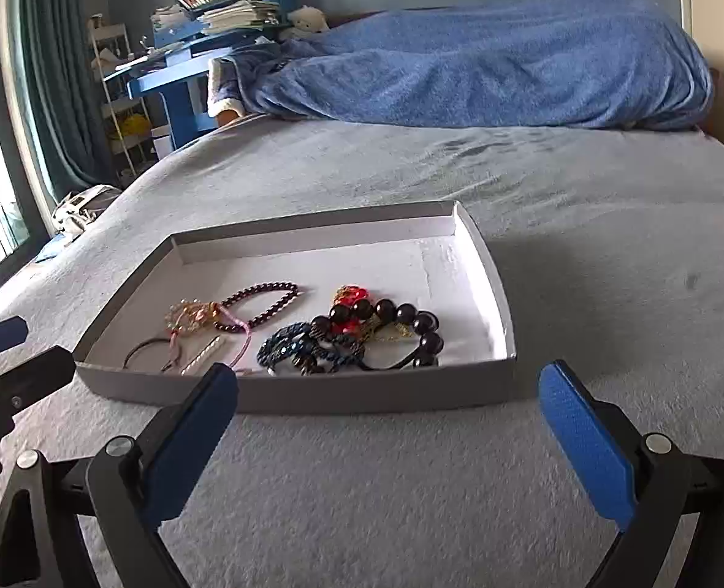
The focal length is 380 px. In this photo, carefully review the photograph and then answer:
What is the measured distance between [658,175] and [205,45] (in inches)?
60.72

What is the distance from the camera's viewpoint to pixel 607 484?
0.208 ft

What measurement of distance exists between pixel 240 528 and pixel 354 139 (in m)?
0.705

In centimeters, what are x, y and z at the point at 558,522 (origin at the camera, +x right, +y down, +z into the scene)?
(8.5, 10.6, 13.0)

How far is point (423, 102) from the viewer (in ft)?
2.682

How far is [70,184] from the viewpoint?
1.444 meters

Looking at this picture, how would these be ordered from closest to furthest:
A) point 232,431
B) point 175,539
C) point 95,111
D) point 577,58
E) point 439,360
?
point 175,539 → point 232,431 → point 439,360 → point 577,58 → point 95,111

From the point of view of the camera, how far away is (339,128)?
82.7cm

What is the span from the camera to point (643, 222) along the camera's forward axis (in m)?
0.326

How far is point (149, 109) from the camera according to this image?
178.2cm

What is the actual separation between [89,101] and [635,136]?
2.370 m

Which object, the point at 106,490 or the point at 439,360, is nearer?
the point at 106,490

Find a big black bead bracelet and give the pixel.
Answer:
[416,330]

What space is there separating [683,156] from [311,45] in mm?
1156

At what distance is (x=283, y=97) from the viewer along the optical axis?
908mm

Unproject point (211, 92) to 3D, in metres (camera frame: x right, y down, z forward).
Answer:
(-0.445, -0.569, 0.913)

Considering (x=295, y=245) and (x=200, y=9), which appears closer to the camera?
(x=295, y=245)

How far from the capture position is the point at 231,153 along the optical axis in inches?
28.79
